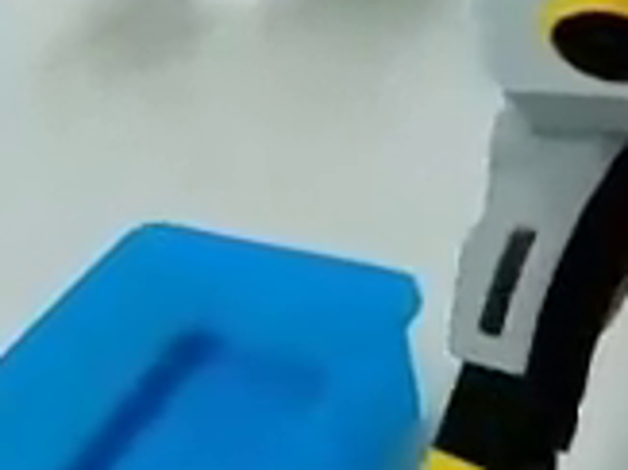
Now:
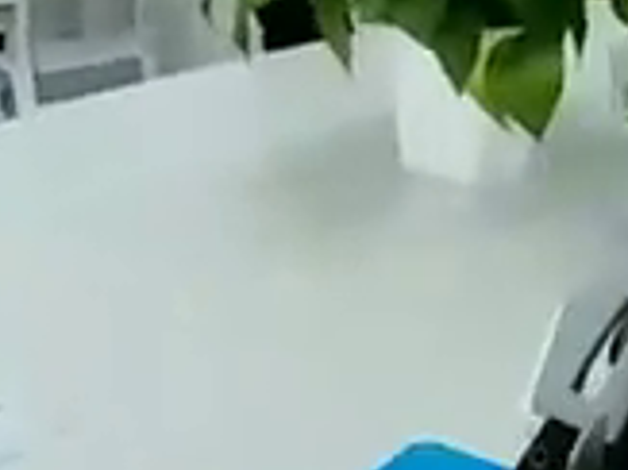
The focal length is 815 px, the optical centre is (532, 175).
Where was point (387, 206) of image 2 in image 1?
[186, 41]
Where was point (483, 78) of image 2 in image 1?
out of view
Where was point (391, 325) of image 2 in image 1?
[169, 143]
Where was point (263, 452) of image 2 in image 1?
[56, 273]
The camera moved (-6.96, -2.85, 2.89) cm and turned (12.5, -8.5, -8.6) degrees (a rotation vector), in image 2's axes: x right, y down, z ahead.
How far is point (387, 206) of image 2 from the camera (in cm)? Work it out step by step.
Match in image 1: (186, 41)
Lens distortion: too large to triangulate
Depth ≈ 60.9 cm
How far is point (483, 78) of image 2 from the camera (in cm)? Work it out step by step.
Match in image 1: out of view, so can't triangulate
Depth ≈ 57.6 cm
